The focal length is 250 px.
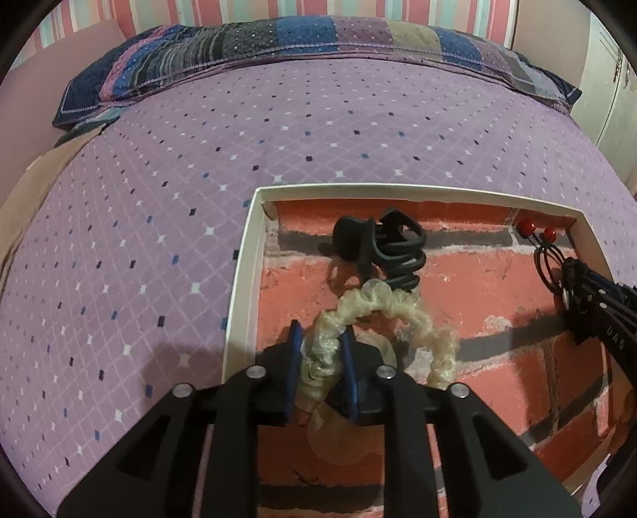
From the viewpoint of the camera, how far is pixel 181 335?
13.5 centimetres

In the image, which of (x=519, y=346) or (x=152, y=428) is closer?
(x=152, y=428)

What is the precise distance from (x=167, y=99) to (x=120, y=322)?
1.874 feet

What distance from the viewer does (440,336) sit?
0.10 m

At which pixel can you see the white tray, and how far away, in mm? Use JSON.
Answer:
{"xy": [243, 255], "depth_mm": 125}

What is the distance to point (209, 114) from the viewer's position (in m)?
0.32

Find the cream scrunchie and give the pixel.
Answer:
(382,318)

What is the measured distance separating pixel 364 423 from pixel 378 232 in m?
0.09

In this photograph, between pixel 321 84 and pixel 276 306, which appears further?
pixel 321 84

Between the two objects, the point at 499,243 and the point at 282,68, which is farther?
the point at 282,68

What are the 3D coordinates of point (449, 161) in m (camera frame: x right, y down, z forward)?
(0.136, -0.104, 0.214)

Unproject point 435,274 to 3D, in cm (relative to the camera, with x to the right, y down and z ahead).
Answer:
(7.7, 0.9, 14.9)

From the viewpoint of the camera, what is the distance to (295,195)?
0.15 metres

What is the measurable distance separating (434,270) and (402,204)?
1.95 inches

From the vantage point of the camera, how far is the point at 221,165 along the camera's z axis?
227 mm

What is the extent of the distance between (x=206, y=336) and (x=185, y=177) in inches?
6.93

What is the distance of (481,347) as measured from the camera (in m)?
0.12

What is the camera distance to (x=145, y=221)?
192mm

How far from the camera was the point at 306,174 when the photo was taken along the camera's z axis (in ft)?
0.67
